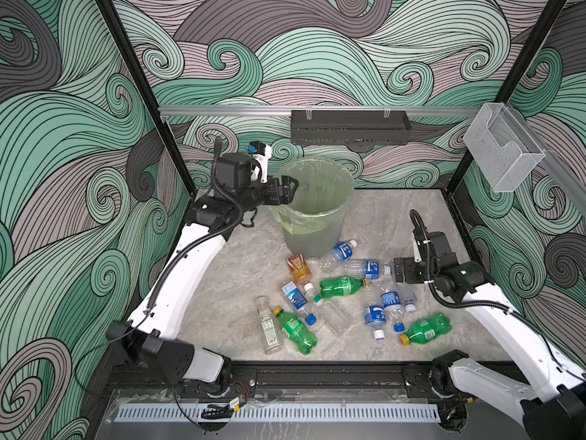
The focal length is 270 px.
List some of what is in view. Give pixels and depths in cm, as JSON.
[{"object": "clear empty bottle white cap", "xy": [332, 319], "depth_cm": 86.5}, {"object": "orange juice bottle", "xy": [296, 262], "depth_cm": 93.4}, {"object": "white slotted cable duct", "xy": [241, 412], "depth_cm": 71.1}, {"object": "black base rail", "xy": [316, 380], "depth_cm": 76.5}]
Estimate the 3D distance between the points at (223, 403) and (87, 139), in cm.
77.3
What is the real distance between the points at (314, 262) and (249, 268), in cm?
23.5
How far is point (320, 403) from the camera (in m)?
0.721
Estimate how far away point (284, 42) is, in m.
0.819
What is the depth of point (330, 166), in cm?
92.7
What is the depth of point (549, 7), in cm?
73.5
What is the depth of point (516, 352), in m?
0.445
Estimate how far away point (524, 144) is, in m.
0.813
